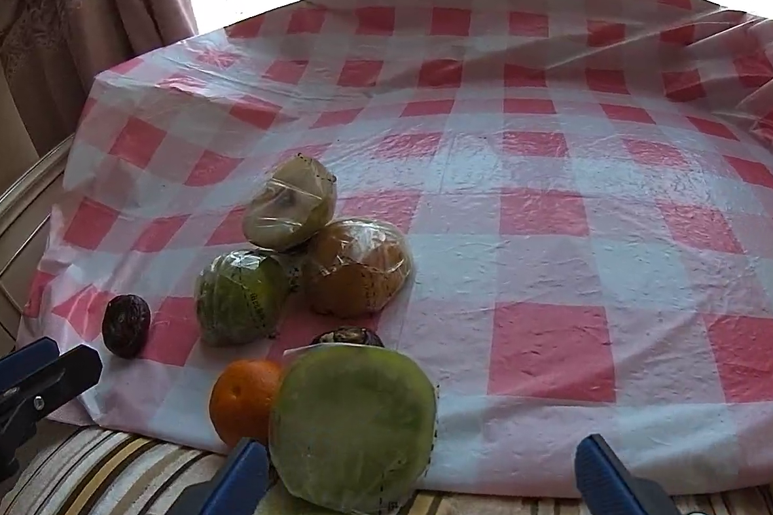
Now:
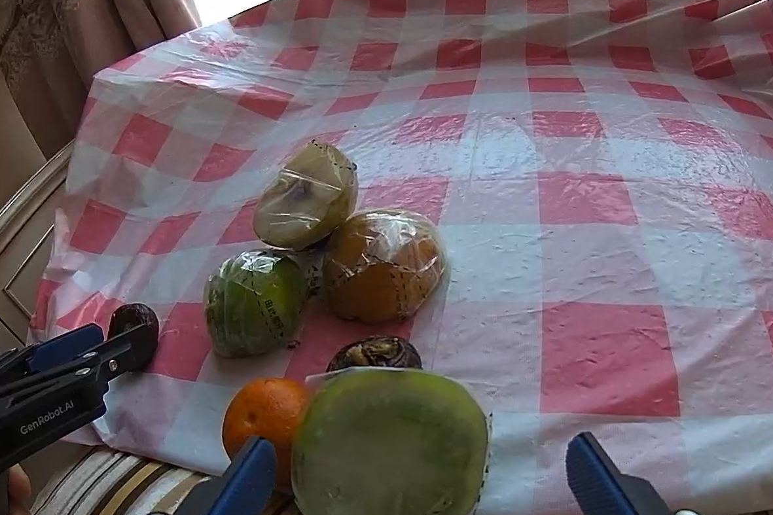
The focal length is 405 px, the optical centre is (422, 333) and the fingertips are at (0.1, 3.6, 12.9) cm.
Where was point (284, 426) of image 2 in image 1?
[264, 398]
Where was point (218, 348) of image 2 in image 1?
[206, 336]
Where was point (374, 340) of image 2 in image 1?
[345, 330]
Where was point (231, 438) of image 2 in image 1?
[217, 408]
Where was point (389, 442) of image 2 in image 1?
[352, 406]
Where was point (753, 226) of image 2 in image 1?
[703, 238]
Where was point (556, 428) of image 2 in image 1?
[499, 408]
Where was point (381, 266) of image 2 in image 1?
[353, 266]
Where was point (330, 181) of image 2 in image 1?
[312, 191]
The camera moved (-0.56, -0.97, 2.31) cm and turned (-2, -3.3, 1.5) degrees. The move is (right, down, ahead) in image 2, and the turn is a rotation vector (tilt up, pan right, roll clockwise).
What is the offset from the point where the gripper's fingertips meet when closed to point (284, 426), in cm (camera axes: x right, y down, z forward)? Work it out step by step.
Same point in image 1: (264, 398)
Lens distortion: small
Corrected for the turn = (264, 398) rotated by (2, 3.3, -1.5) degrees = (293, 386)
Parallax in y = 386 - 426 = -40 px
Pixels from centre = 386 - 333 = 53 px
Depth = (focal length × move down - pixels from centre × move ahead) / parallax = (405 × (-0.97) - 53 × 2.31) / (-40) = (-392.85 - 122.43) / (-40) = -515.28 / (-40) = 12.9 cm
Right of the camera ≈ -4.7 cm
Down from the camera ≈ 3.2 cm
Offset = (right, down, depth) - fingertips = (-4.7, 3.2, 12.9) - (0.1, 3.6, 12.9) = (-4.8, -0.4, 0.0) cm
Between the fingers? maybe
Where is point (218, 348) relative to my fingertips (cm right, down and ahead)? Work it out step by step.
Same point in image 1: (206, 336)
Lens distortion: noticeable, but triangulation still works here
Corrected for the turn = (206, 336) rotated by (2, 3.3, -1.5) degrees = (235, 327)
Parallax in y = 327 - 348 = -21 px
Pixels from centre = 327 - 333 = -6 px
Depth = (focal length × move down - pixels from centre × move ahead) / parallax = (405 × (-0.97) - (-6) × 2.31) / (-21) = (-392.85 - (-13.86)) / (-21) = -378.99 / (-21) = 18.0 cm
Right of the camera ≈ -10.0 cm
Down from the camera ≈ 0.7 cm
Offset = (right, down, depth) - fingertips = (-10.0, 0.7, 18.0) - (0.1, 3.6, 12.9) = (-10.1, -2.9, 5.1) cm
Between the fingers? no
